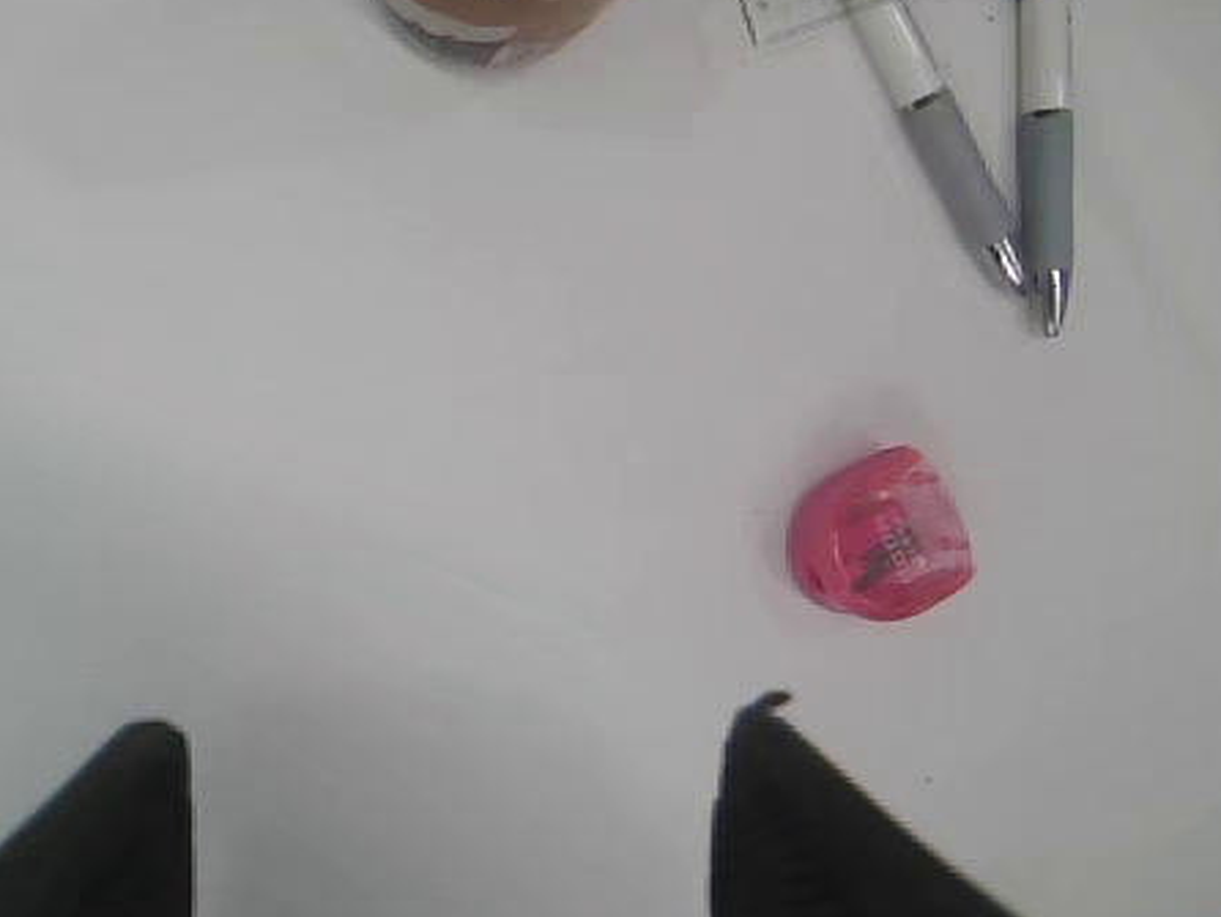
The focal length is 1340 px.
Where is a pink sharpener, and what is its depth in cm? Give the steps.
Position in the image: (877, 535)
Edges: (801, 582), (953, 506)
Span in pixels = √((953 - 801)² + (582 - 506)²) = 170 px
Physical span ≈ 4.0 cm
Distance from the camera = focal length × physical span / span in pixels = 1340 × 4.0 / 170 = 31.5 cm
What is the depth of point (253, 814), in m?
0.307
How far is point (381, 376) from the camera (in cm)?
31.1
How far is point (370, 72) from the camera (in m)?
0.309
